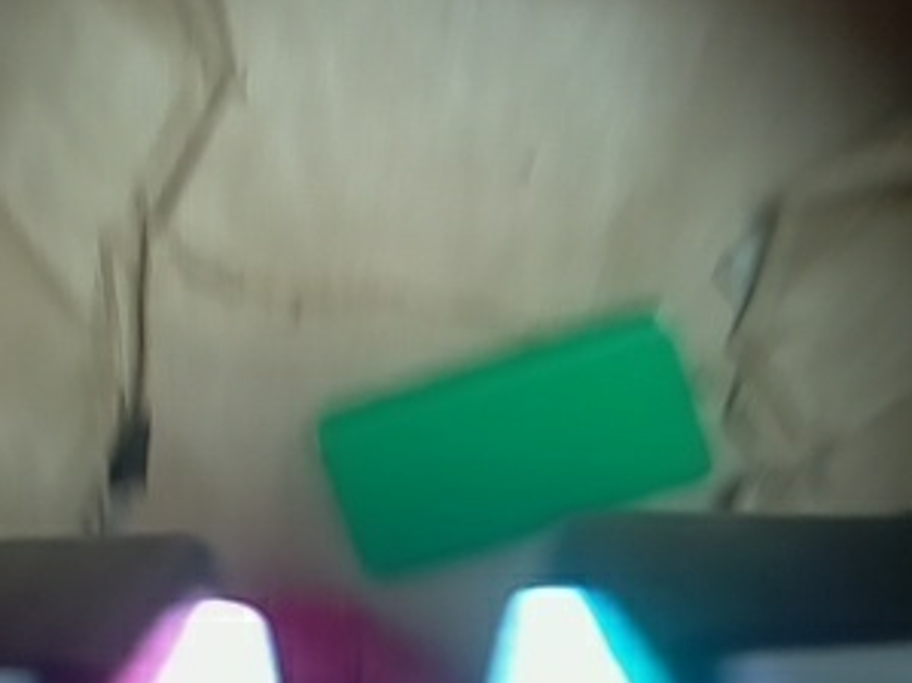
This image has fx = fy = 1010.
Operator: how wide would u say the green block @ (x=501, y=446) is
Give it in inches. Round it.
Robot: 1
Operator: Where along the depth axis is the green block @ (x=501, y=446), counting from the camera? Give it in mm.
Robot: 166
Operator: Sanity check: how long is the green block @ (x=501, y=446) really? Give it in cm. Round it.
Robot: 6
